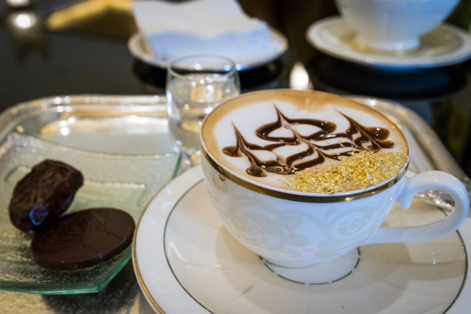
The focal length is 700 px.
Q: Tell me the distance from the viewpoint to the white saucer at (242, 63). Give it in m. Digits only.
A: 0.528
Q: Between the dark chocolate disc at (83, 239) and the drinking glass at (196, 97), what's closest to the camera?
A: dark chocolate disc
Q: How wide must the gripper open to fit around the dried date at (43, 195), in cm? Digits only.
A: 2.6
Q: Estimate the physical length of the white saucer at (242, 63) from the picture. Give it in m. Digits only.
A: 0.122
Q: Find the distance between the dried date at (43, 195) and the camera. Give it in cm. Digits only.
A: 35.2
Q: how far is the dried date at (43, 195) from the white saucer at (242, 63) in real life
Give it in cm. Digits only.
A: 22.2
